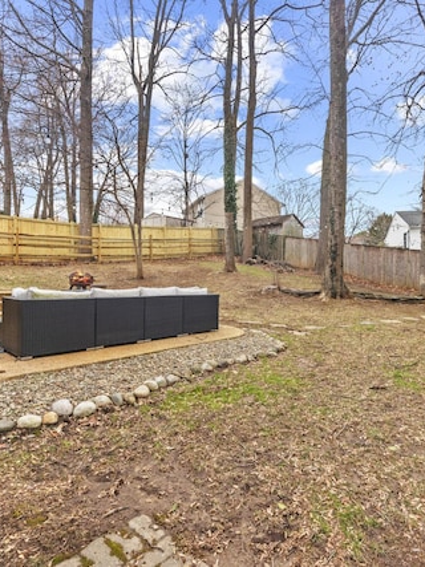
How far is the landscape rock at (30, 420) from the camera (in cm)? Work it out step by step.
Endpoints: (16, 421), (42, 421)
True span ≈ 18.8 cm
Span in the image = 42 - 16 = 26 px
Focal length ≈ 350 px
Distance from the camera = focal length * true span / span in the image = 350 * 18.8 / 26 = 253.1 cm
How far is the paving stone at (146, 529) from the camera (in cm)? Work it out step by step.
Endpoints: (133, 518), (160, 539)
True span ≈ 16.0 cm
Span in the image = sqrt((160 - 133)^2 + (539 - 518)^2) = 34 px
Distance from the camera = focal length * true span / span in the image = 350 * 16.0 / 34 = 164.7 cm
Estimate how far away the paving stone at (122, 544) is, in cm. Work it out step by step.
Endpoints: (109, 546), (143, 546)
True span ≈ 14.8 cm
Span in the image = 143 - 109 = 34 px
Distance from the camera = focal length * true span / span in the image = 350 * 14.8 / 34 = 152.4 cm
